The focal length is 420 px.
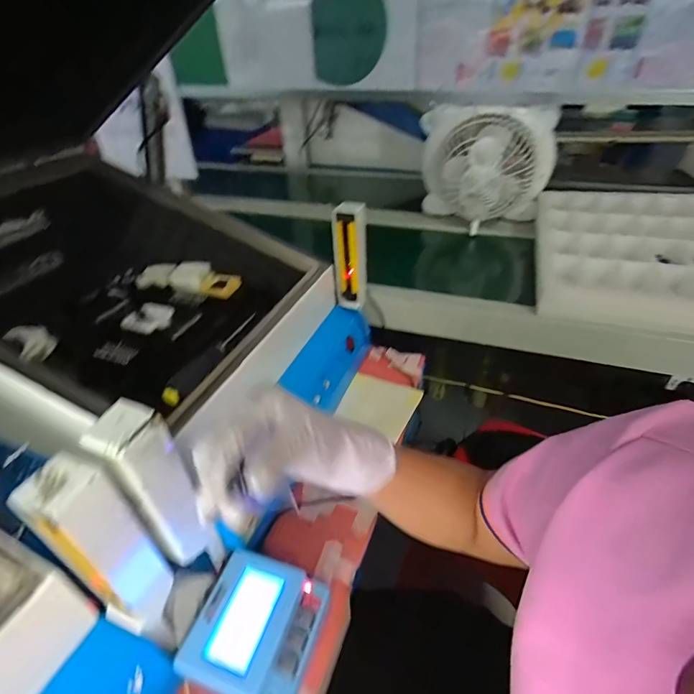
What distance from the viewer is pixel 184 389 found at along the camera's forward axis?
45.7 centimetres

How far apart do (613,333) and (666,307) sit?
0.069m

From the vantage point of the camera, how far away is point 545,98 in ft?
2.462

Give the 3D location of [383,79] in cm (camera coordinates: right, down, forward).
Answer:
(8.8, -64.8, 101.3)

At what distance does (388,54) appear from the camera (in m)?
0.923

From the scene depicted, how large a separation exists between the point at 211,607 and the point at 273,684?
0.079 metres

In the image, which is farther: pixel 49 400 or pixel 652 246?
pixel 652 246

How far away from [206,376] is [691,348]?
643mm

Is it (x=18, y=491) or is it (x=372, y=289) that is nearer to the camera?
(x=18, y=491)

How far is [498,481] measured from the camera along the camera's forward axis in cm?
34.8

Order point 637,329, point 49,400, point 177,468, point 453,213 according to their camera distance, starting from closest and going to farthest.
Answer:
1. point 177,468
2. point 49,400
3. point 637,329
4. point 453,213

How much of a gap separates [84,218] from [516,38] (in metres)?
0.794

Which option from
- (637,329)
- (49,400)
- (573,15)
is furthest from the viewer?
(573,15)

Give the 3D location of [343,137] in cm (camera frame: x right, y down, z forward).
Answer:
(-1.3, -70.5, 140.9)

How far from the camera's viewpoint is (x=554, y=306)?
2.030 ft

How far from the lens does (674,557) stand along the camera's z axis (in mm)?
194

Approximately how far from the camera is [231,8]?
0.950 m

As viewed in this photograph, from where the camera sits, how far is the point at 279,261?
651mm

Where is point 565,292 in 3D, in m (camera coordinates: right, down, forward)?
(0.317, -0.080, 0.606)

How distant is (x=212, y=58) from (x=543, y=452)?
0.972 meters

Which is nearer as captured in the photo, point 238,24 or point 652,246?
point 652,246

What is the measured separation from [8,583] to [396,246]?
0.905 metres

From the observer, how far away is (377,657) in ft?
1.841
